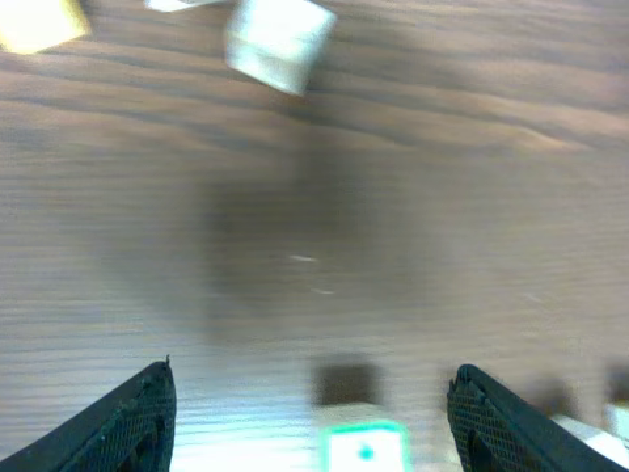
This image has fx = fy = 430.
The distance from the camera to the green block at pixel (359, 446) is 16.0 centimetres.
Relative to the camera, the spot at pixel (620, 38) sits at a depth of 24.5 centimetres.
Relative to the camera, the spot at pixel (105, 167) sits at a depth of 19.0 centimetres.
The spot at pixel (367, 424) lies at a distance from the green block at pixel (359, 446) of about 1.3 centimetres.
The distance from the camera to the spot at pixel (367, 424) is 17.2 centimetres.
Taking depth into account, the spot at pixel (85, 160) and the spot at pixel (105, 167) are 0.9 centimetres apart.
The range from the camera to the spot at pixel (80, 240) is 18.3 centimetres.
The scene depth at the spot at pixel (393, 348) is 19.7 centimetres.
